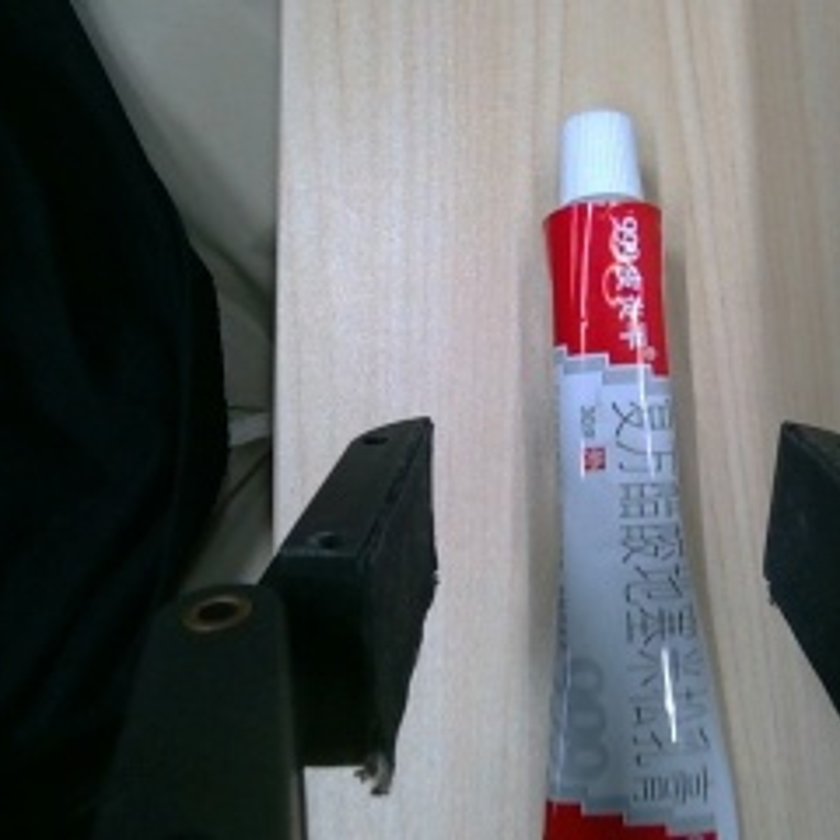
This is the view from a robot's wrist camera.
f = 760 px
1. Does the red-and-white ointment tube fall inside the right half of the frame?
yes
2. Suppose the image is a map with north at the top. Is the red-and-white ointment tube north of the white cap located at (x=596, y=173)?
no
